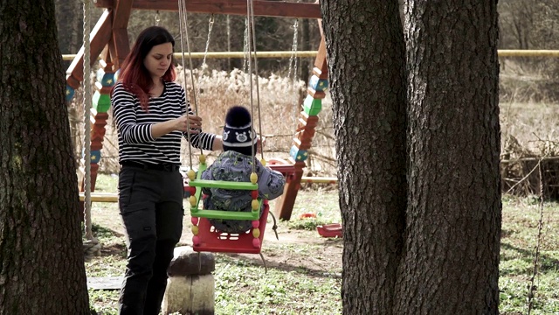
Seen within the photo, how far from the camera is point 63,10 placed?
42000mm

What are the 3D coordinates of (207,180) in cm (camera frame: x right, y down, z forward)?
(-33, 11, 750)

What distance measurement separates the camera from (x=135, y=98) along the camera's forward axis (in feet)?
24.3

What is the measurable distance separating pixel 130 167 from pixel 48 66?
102cm

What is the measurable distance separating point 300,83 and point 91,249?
9593 millimetres

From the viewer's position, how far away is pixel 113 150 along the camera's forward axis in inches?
908

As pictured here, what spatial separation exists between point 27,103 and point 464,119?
1.73 m

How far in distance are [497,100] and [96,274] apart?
19.1 ft

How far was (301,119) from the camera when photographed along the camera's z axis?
612 inches

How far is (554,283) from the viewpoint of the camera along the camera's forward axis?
36.9ft

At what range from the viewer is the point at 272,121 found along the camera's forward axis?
2105 cm

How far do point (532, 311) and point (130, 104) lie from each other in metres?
3.37

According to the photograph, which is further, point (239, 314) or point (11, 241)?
point (239, 314)

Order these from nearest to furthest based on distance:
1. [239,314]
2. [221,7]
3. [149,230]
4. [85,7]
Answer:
[149,230]
[239,314]
[85,7]
[221,7]

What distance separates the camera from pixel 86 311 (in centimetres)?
682

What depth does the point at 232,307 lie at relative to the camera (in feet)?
31.2

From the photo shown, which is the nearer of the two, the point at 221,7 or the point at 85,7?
the point at 85,7

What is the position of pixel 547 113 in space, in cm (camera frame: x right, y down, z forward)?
(375, -62, 2289)

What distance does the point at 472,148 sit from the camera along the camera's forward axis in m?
5.76

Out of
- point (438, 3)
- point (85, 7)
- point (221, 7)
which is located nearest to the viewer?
point (438, 3)

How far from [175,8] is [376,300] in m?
7.70

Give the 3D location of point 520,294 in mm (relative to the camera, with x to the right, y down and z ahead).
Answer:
(1544, 877, 10484)

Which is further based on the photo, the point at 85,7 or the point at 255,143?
the point at 85,7
